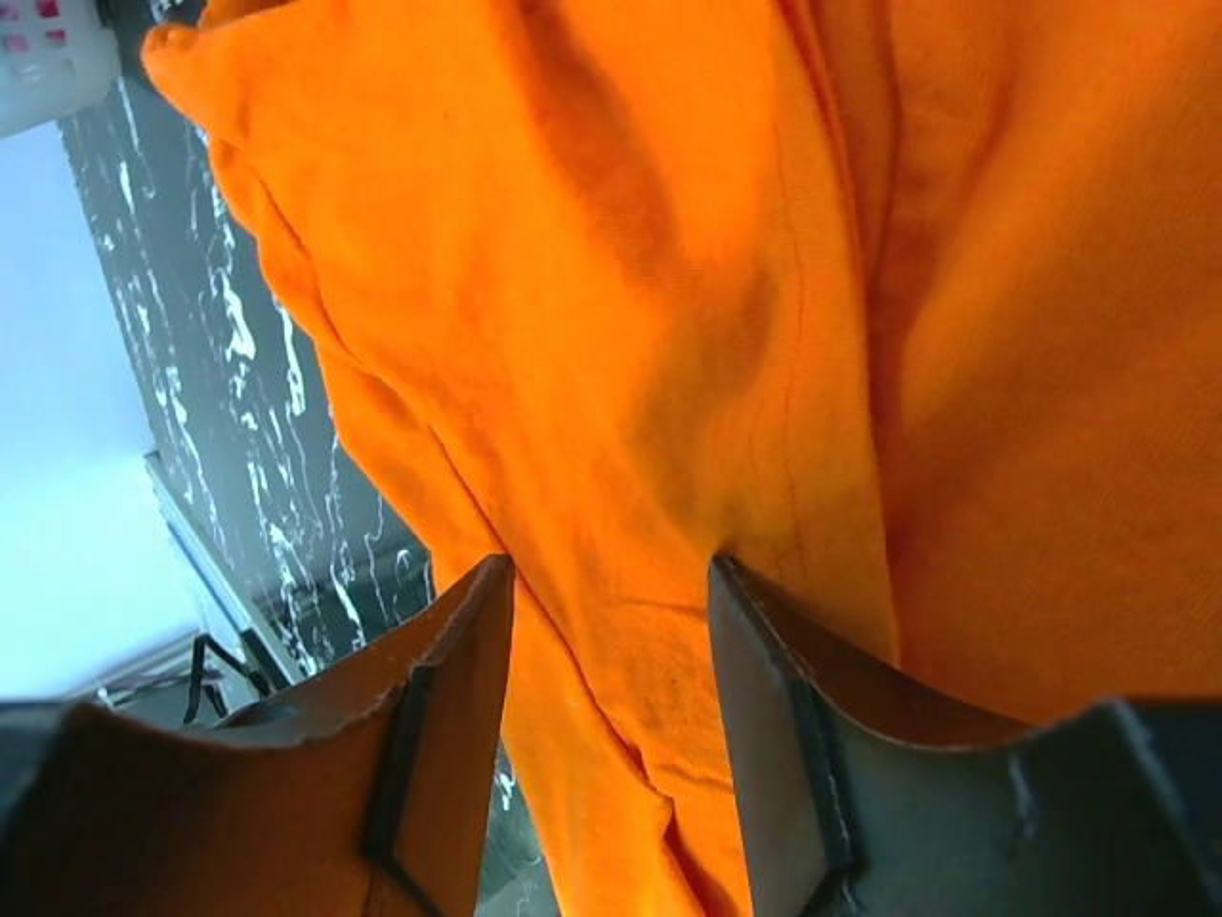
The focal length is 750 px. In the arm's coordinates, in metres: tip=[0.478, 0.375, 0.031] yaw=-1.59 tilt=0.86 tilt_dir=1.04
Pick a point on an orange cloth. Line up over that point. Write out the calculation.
Orange cloth: pixel (829, 291)
Spot straight below the gripper: (635, 549)
Error right in the image: about 0.036 m
Error up in the image: about 0.060 m
Image right, in the arm's axes = (cos(yaw), sin(yaw)) = (cos(-1.59), sin(-1.59)) = (-0.019, -1.000)
Image up, in the arm's axes = (-sin(yaw), cos(yaw)) = (1.000, -0.019)
Move = error right * image right + error up * image up = 0.036 * (-0.019, -1.000) + 0.060 * (1.000, -0.019) = (0.059, -0.037) m
New position = tip + move = (0.478, 0.375) + (0.059, -0.037) = (0.537, 0.338) m
Distance to move = sqrt(0.059^2 + (-0.037)^2) = 0.070 m
Already lined up (within 0.02 m)? 0.070 >= 0.02, so no
